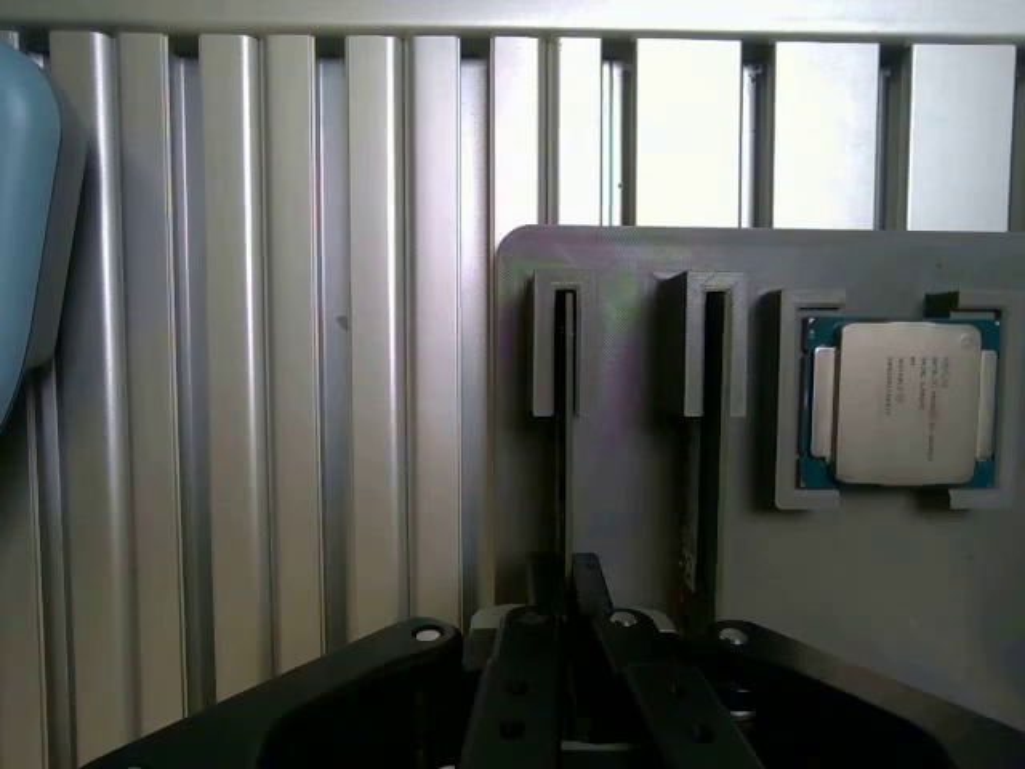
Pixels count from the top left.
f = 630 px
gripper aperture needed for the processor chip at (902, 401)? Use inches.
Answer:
Approximately 1.5 inches.
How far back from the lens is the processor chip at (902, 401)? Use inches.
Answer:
Approximately 6.3 inches.
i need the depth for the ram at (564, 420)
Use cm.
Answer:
Approximately 15.8 centimetres.
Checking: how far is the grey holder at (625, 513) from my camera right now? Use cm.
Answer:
Approximately 17.6 centimetres.
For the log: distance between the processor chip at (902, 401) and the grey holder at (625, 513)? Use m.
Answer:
Approximately 0.077 metres.
